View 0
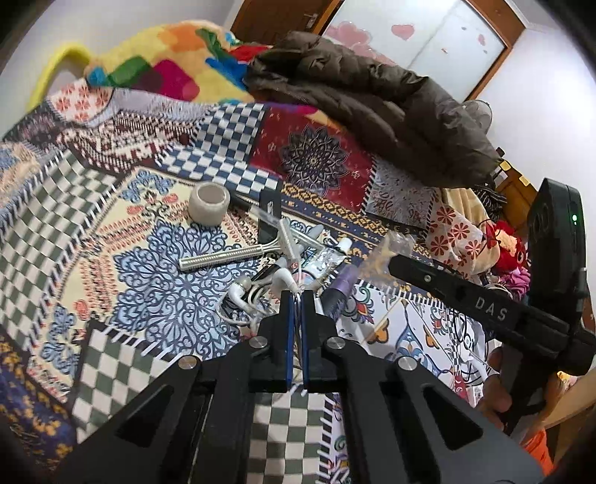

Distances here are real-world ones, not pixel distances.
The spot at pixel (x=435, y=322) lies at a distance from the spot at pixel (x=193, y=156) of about 15.3in.
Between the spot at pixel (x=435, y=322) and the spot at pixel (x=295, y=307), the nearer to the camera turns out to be the spot at pixel (x=295, y=307).
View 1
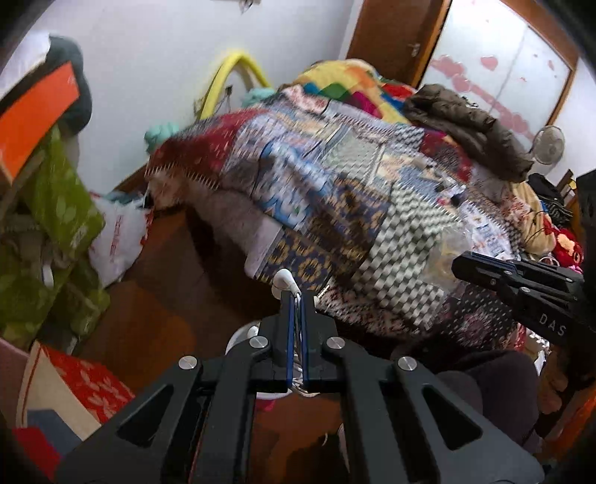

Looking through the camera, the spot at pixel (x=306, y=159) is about 15.4in away.
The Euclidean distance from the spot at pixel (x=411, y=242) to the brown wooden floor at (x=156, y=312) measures 29.6in.
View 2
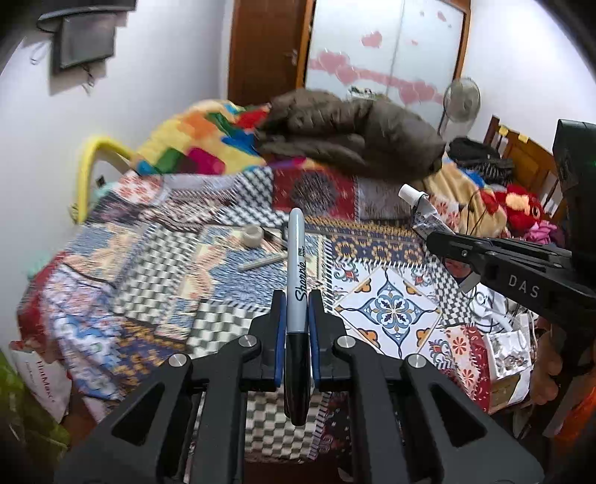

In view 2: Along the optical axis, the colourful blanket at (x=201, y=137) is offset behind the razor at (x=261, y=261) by 10.0in.
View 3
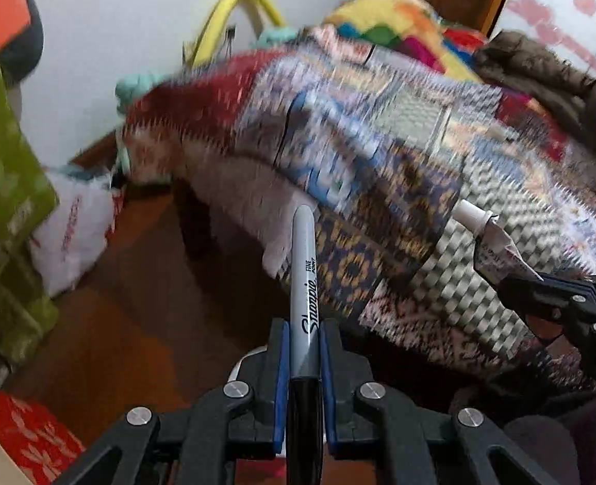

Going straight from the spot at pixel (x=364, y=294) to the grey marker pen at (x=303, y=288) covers 11.8in.
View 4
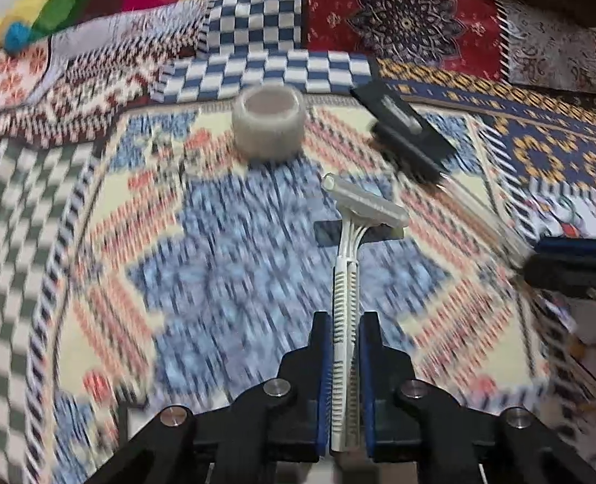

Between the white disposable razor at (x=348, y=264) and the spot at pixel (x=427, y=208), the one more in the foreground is the white disposable razor at (x=348, y=264).
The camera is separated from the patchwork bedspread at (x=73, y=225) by 6.1in.
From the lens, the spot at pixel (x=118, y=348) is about 4.9in away.
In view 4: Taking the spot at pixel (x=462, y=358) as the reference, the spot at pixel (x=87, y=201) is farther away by 1.7in.
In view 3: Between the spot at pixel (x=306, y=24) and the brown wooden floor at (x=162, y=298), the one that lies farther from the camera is the spot at pixel (x=306, y=24).
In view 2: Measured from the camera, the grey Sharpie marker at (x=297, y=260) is 5.2in away.
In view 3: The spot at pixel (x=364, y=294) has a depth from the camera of 16.2in.
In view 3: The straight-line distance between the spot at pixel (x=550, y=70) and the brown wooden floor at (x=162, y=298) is 45.0in.
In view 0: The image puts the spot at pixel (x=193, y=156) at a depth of 9.9in.
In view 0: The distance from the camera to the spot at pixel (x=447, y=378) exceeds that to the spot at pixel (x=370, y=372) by 5.7in.
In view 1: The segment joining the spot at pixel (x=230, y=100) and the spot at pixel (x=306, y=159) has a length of 47.2in.
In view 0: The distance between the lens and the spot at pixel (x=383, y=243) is 7.3in.
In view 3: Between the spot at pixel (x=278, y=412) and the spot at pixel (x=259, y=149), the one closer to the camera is the spot at pixel (x=278, y=412).
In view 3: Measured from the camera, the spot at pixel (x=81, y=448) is 16.5in away.
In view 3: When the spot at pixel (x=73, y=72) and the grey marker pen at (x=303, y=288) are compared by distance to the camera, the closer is the grey marker pen at (x=303, y=288).
